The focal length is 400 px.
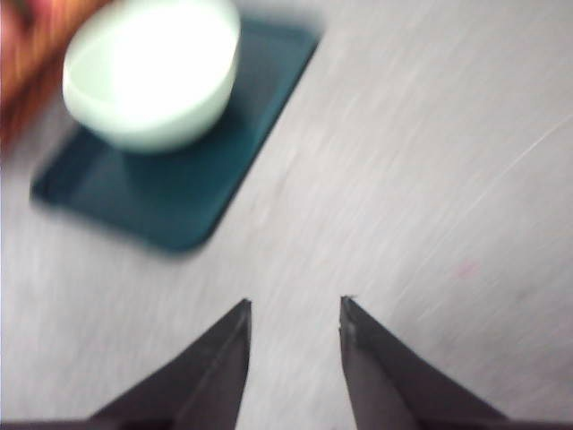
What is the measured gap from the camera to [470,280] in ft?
0.876

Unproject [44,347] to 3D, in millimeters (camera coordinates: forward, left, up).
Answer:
(271, 166, -89)

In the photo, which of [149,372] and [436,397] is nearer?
[436,397]

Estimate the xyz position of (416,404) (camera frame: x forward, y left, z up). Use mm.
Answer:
(71, -21, -33)

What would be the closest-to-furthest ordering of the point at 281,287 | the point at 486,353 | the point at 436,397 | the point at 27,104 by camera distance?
the point at 436,397, the point at 486,353, the point at 281,287, the point at 27,104

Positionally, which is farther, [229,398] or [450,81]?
[450,81]

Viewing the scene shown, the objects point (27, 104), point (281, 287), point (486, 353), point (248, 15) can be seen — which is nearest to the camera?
point (486, 353)

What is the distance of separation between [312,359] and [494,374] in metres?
0.106

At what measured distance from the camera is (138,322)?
273mm

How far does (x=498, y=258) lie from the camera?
0.895 feet

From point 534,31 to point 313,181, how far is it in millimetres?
266

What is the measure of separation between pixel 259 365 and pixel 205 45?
0.264 metres

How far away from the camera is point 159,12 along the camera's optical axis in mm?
350

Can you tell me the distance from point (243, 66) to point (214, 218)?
0.563 ft

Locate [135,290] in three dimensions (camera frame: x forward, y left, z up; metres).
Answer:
(0.285, 0.111, -0.054)

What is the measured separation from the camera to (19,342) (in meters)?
0.274

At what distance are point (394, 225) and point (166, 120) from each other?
178 millimetres

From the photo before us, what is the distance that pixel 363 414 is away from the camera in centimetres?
9.6

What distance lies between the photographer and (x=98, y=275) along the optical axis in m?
0.294

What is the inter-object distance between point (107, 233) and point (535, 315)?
0.989ft

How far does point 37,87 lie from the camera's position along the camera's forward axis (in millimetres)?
364

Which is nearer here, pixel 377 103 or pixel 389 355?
pixel 389 355

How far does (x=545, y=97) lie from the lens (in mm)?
343
